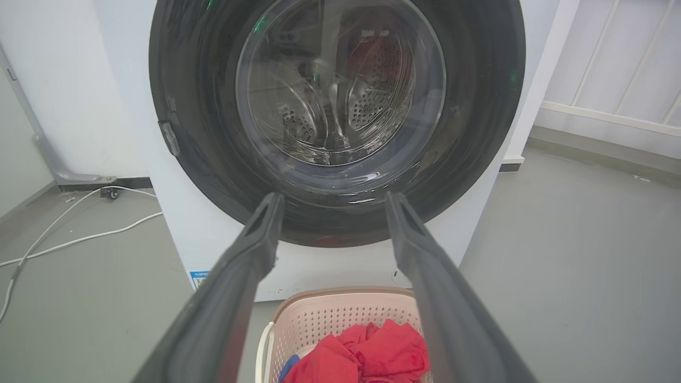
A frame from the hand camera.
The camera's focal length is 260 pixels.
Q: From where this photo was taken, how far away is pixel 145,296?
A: The camera is 63.6 cm from pixel 145,296.
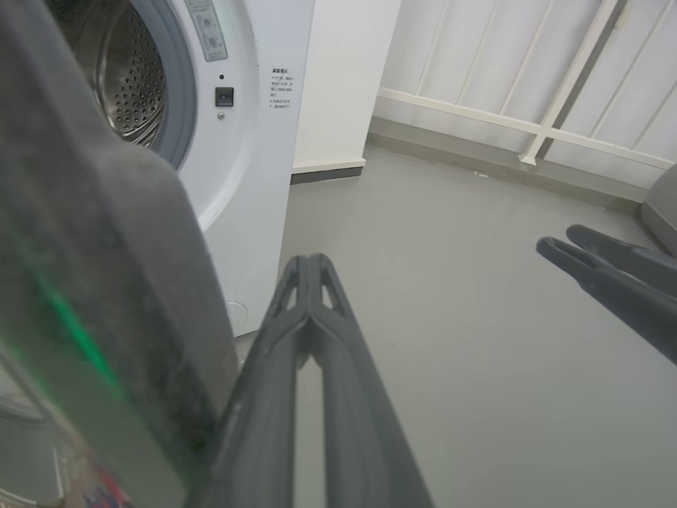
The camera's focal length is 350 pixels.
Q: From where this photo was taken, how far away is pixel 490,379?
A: The camera is 75.9 cm from pixel 490,379.
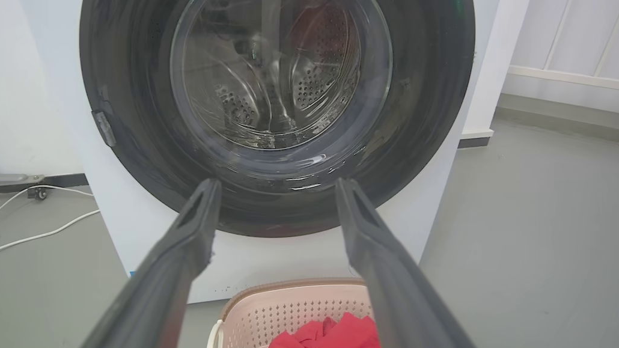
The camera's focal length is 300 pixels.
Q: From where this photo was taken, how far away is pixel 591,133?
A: The camera is 144.3 cm from pixel 591,133.
